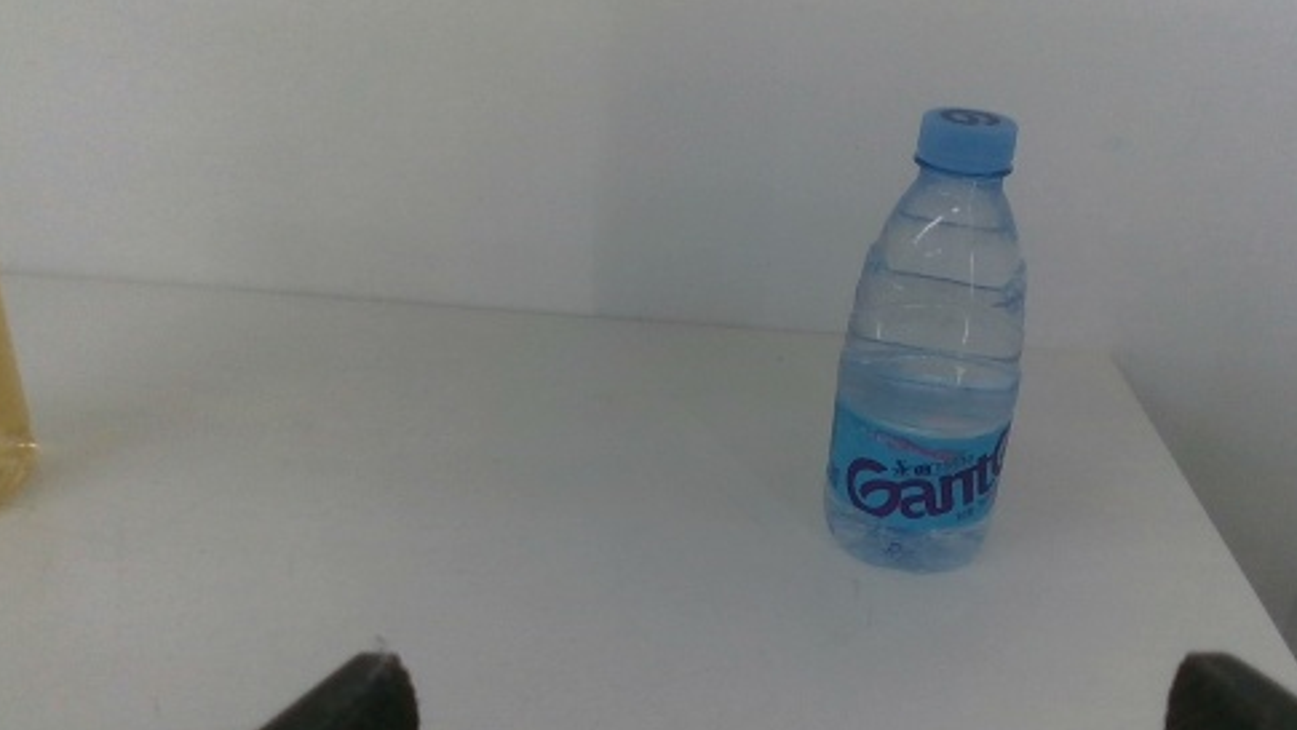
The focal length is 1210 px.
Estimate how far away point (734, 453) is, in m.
0.520
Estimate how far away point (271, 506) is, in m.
0.455
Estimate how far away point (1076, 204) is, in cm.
59.9
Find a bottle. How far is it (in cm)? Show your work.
Position in the image: (926, 391)
Edge pixels: (891, 564), (981, 113)
Span in pixels = sqrt((981 - 891)**2 + (564 - 113)**2) = 460 px
True span ~ 16.1 cm
Depth = focal length * true span / span in pixels = 1210 * 16.1 / 460 = 42.4 cm
